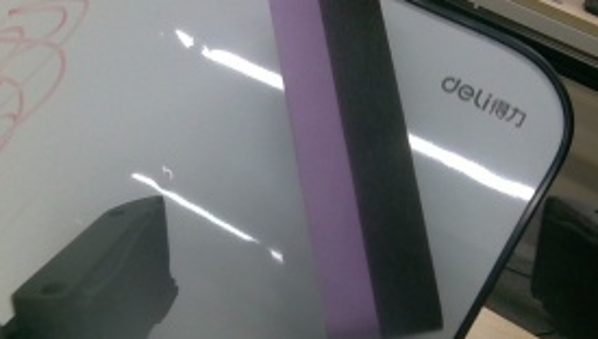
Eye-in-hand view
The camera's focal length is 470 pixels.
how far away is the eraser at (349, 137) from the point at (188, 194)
8.0 centimeters.
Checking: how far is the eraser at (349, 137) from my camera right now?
11.6 centimeters.
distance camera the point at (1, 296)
18.2 centimeters.
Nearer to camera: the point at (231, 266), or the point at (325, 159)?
The point at (325, 159).
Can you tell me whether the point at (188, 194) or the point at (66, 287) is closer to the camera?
The point at (66, 287).
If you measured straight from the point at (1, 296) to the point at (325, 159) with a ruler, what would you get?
14.7 centimeters.
